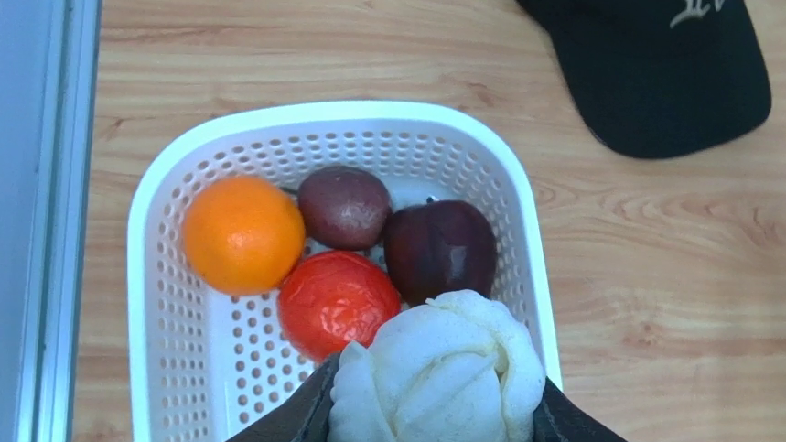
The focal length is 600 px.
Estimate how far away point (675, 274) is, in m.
0.46
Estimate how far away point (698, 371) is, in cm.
45.4
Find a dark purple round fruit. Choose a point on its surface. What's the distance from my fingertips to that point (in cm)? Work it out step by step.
Where the fingertips would meet: at (433, 368), depth ~ 14.9 cm
Dark purple round fruit: at (344, 199), depth ~ 38.3 cm
Ahead = object depth - fingertip depth = 38.3 - 14.9 = 23.4 cm
Right of the fingertips ~ -5.8 cm
Down from the fingertips ~ -7.9 cm
Total distance = sqrt(ahead**2 + right**2 + down**2) = sqrt(23.4**2 + (-5.8)**2 + (-7.9)**2) = 25.4 cm
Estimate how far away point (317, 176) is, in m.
0.39
